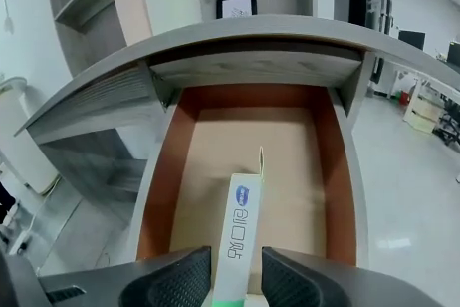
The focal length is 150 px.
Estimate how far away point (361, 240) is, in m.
0.088
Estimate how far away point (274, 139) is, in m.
0.189
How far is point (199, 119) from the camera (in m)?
0.219
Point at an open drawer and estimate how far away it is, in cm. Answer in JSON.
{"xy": [156, 194], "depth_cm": 14.0}
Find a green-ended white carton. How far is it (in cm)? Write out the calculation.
Position in the image: (242, 214)
Edge pixels: (221, 234), (255, 240)
Apparent size = √((255 - 221)² + (240 - 234)²) = 35 px
Actual size ≈ 2.5 cm
Distance from the camera = focal length × actual size / apparent size = 150 × 2.5 / 35 = 10.7 cm
